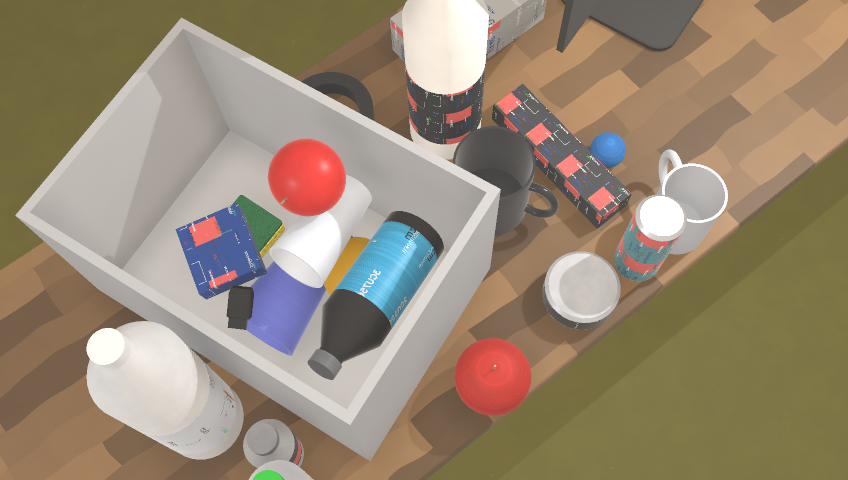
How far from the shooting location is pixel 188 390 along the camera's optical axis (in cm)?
79.2

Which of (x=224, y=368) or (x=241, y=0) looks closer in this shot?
(x=224, y=368)

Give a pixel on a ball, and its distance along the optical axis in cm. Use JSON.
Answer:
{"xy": [608, 149], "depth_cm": 106.4}

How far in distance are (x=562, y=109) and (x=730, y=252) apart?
0.736m

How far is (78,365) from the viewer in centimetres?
102.3

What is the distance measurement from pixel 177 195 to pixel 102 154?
0.186 m

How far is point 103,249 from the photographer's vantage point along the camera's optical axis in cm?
100.4

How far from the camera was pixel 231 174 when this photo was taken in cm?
110.5

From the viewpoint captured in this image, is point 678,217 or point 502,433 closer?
point 678,217

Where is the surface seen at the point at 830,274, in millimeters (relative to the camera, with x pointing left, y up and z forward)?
(-765, -65, 1693)

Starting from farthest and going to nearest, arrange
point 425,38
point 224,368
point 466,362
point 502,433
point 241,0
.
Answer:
1. point 241,0
2. point 502,433
3. point 224,368
4. point 466,362
5. point 425,38

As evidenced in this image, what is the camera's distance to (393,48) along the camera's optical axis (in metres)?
1.163

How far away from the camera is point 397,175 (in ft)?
3.088

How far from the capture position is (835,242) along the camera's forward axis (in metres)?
1.716

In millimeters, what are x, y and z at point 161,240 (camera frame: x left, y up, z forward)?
(313, -1, 1075)

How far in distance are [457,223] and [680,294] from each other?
85.7cm

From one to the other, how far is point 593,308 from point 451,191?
22.7 cm

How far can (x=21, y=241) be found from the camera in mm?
1754
